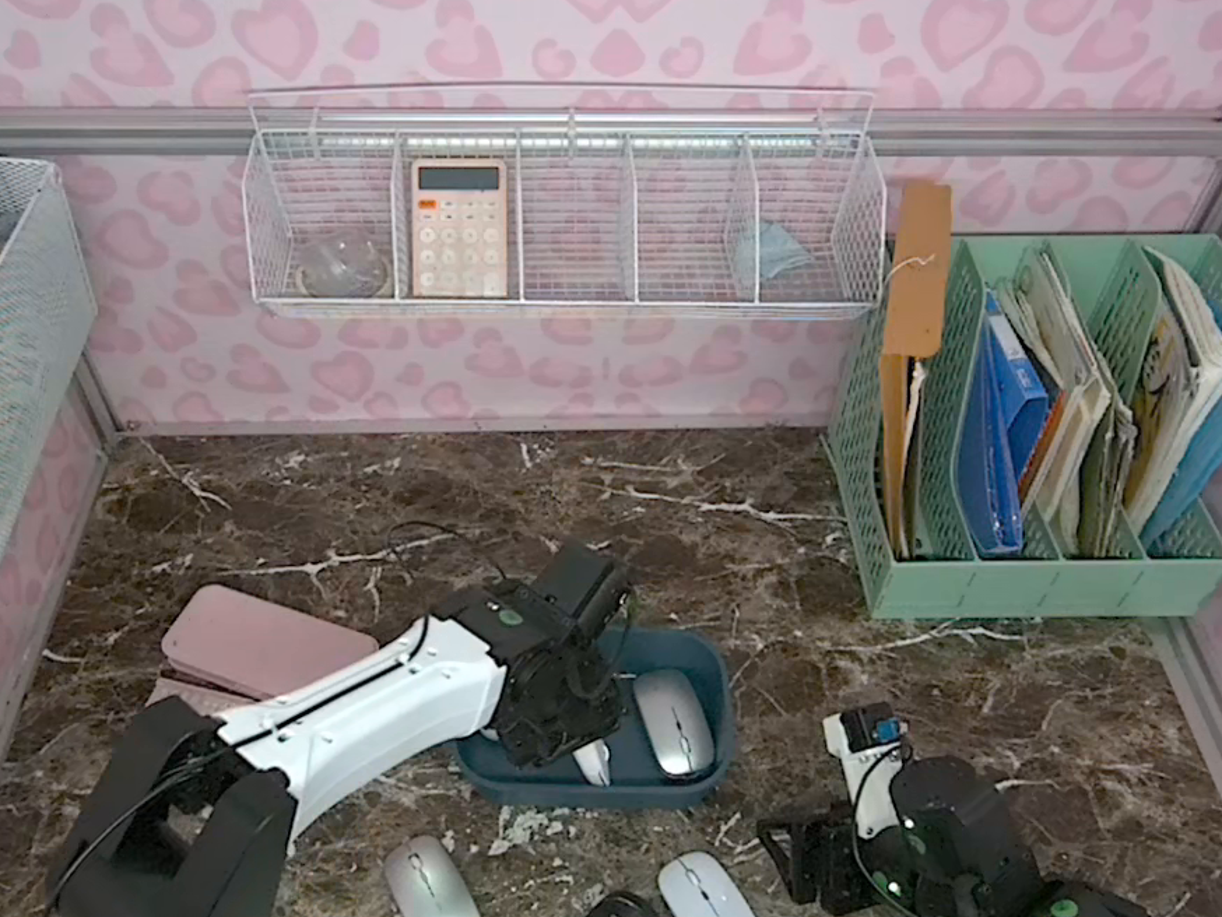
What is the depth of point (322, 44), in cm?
93.0
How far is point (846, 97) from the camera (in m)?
0.976
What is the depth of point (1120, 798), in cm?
93.3
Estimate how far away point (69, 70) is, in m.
0.942
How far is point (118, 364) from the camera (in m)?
1.202
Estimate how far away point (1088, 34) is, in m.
0.928
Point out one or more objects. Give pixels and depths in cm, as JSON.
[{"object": "white flat mouse", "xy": [709, 905], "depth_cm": 85.3}, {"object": "silver mouse", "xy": [436, 903], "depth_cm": 86.0}, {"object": "brown folder", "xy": [916, 327], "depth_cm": 83.5}, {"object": "pink calculator in basket", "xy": [460, 229], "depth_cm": 96.1}, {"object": "white wire shelf basket", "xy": [428, 200], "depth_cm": 96.0}, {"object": "green file organizer", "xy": [1029, 427], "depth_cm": 96.3}]
